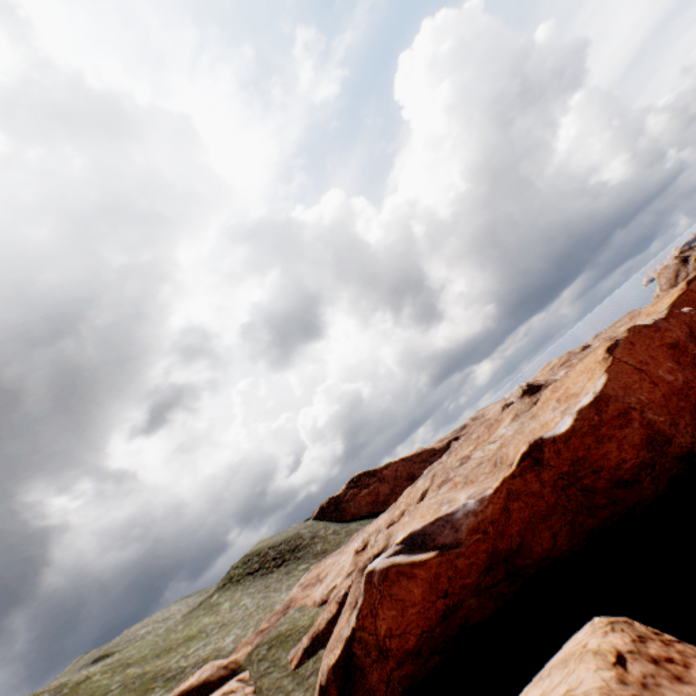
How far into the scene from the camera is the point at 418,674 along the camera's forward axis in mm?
20592

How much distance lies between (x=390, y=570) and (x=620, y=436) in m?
14.5

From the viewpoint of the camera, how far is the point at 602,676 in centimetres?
1236

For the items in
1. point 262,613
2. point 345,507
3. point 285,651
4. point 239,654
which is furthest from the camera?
point 345,507

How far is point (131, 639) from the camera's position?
71994 mm

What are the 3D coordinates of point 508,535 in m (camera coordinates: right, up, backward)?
(8.37, -9.90, -22.40)

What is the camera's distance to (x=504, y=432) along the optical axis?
1420 inches

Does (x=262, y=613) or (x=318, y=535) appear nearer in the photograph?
(x=262, y=613)

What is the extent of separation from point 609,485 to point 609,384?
5.64m

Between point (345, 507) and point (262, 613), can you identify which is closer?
point (262, 613)

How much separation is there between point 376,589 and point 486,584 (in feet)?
20.2

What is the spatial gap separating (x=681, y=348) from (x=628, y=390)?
31.9ft

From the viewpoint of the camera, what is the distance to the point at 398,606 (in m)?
20.7

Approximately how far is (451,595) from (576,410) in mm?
11847

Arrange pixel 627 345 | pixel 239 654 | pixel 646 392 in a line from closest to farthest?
pixel 646 392, pixel 627 345, pixel 239 654

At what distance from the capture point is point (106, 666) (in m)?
48.9

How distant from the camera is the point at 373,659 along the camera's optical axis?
21.2 m

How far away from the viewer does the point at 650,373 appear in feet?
87.1

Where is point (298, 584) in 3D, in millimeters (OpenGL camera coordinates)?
(-4877, -23875, -42841)

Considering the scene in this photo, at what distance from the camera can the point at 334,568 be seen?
137 ft

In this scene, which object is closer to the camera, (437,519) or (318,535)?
(437,519)

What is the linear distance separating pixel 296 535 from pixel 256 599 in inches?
520

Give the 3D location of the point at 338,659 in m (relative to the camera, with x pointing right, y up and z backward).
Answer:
(-0.48, -16.19, -22.01)
